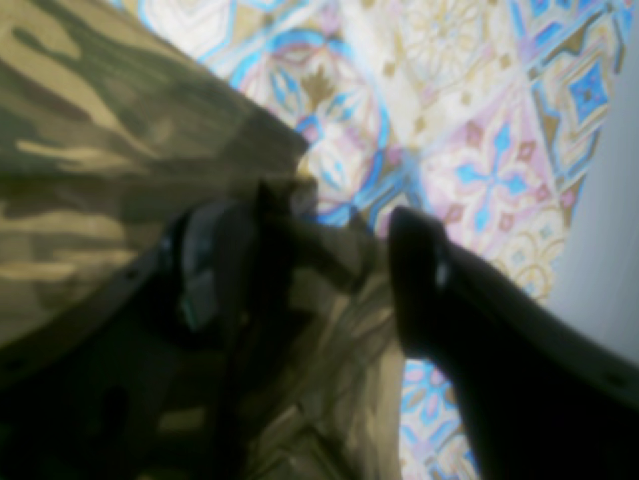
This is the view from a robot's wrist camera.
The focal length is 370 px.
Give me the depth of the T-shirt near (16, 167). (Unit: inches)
roughly 4.6 inches
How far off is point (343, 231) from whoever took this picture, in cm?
roughly 18.0 centimetres
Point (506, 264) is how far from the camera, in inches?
roughly 9.7 inches
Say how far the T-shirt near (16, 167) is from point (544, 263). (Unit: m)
roughly 0.299 metres
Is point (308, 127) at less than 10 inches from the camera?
yes
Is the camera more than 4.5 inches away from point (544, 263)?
yes
